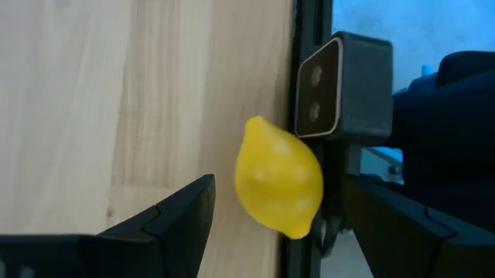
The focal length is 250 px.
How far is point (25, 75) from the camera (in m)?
0.13
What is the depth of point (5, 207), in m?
0.13
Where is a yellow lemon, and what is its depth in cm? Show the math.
Location: (278, 186)
Edges: (237, 158), (322, 199)
Apparent size = √((322 - 237)² + (199 - 158)²) = 94 px
Actual size ≈ 4.6 cm
Depth = focal length × actual size / apparent size = 250 × 4.6 / 94 = 12.2 cm
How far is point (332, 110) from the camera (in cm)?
10.4
